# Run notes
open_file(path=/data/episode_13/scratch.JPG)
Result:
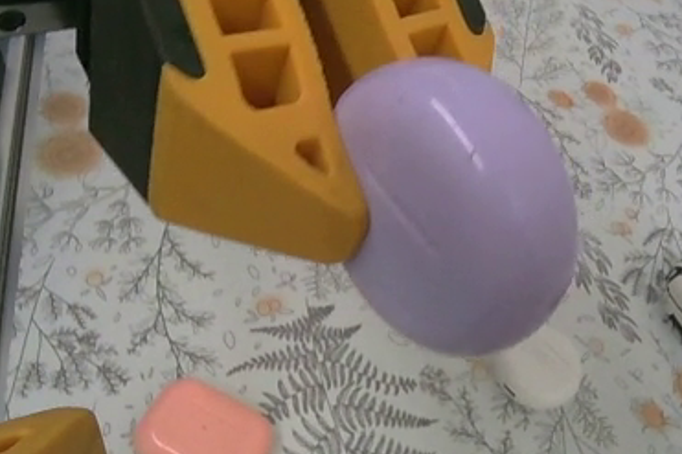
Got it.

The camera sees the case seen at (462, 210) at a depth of 4.0 inches.
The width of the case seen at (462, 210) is 1.2 inches.
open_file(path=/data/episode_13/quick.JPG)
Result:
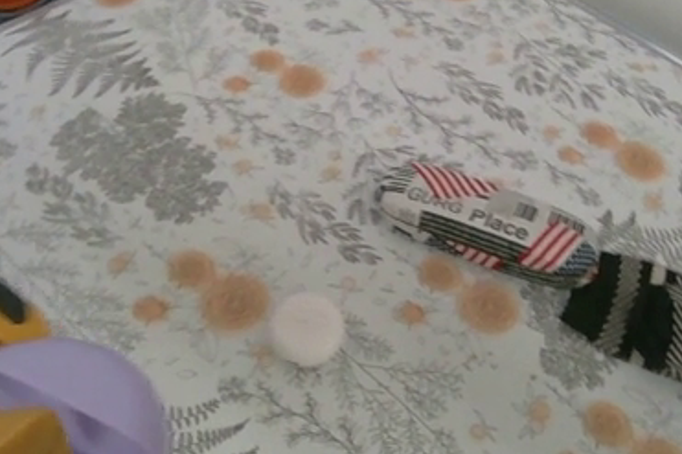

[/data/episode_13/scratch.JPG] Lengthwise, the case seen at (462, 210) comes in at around 1.8 inches.
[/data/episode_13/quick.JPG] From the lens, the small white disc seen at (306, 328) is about 18.2 inches away.
